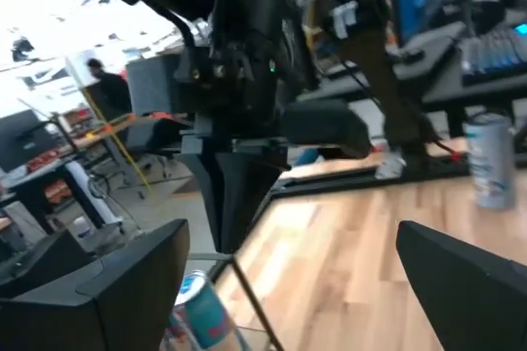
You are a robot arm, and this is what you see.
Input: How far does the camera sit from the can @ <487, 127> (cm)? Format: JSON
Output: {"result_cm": 46.1}
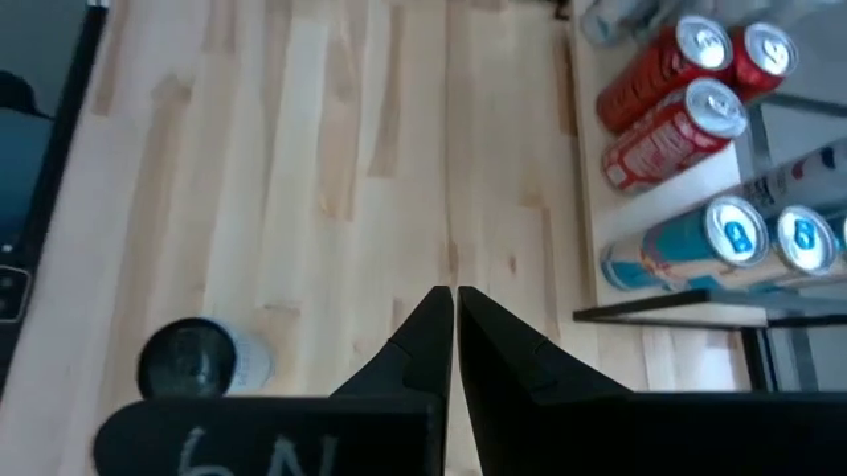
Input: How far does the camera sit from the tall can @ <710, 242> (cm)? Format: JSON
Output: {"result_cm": 30.6}
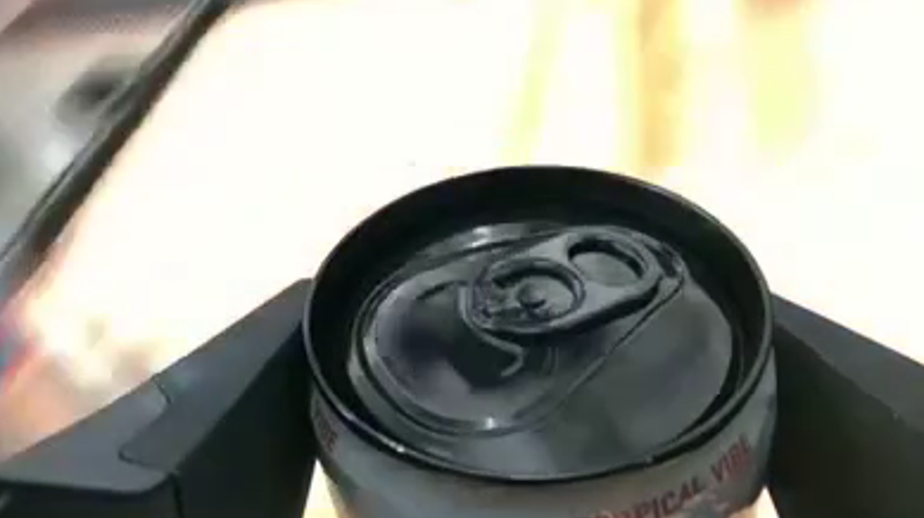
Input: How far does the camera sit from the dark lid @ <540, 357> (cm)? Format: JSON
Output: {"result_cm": 8.2}
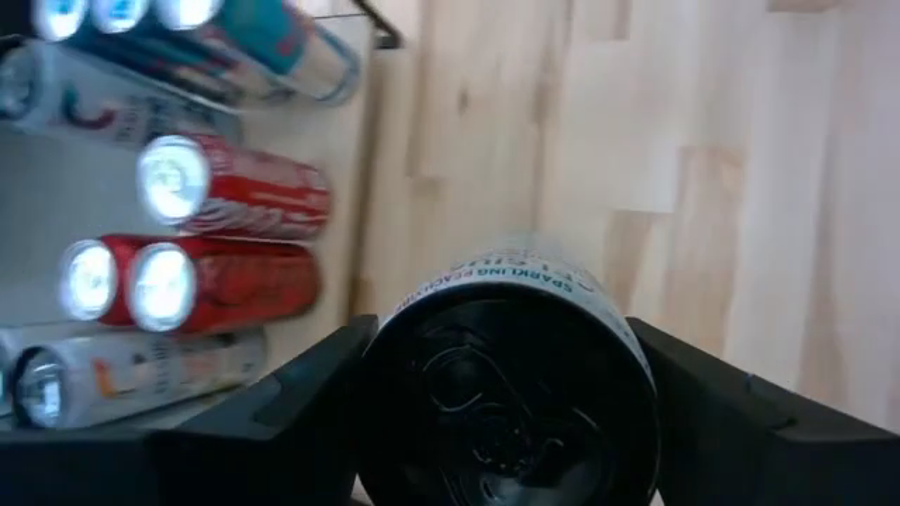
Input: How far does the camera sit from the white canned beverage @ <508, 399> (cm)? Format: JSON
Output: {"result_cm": 7.8}
